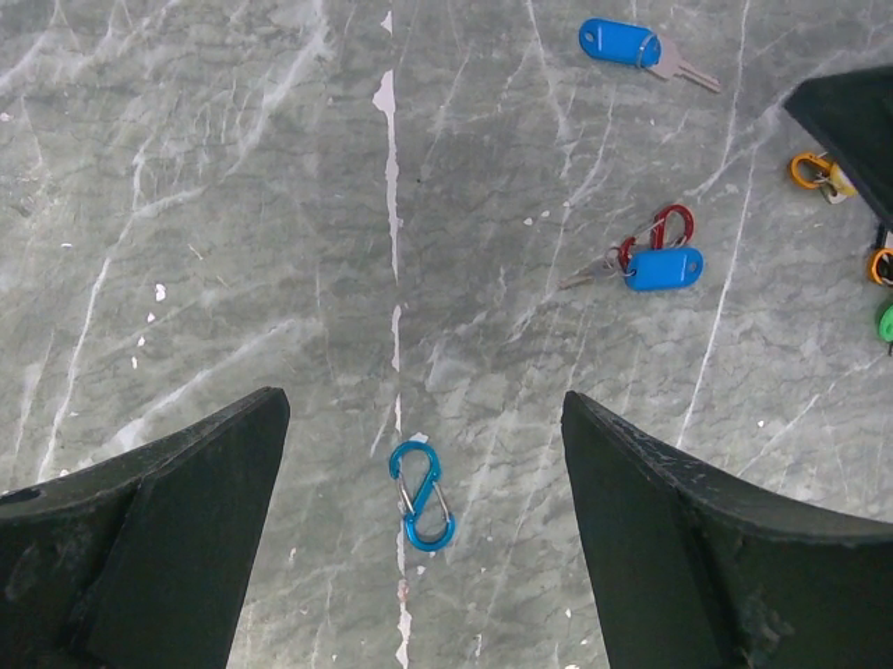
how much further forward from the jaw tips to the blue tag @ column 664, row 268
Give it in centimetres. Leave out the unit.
13.3
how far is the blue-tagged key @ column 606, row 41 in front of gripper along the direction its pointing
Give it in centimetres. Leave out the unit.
22.7
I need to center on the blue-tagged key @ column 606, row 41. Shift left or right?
right
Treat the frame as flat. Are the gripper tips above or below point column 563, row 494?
above
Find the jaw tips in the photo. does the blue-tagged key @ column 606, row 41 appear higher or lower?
higher
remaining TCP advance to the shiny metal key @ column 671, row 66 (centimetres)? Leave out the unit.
23.3
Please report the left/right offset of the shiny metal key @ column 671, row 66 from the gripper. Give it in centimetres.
right 12.3
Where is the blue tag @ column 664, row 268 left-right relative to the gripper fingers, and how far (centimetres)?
right 11.3
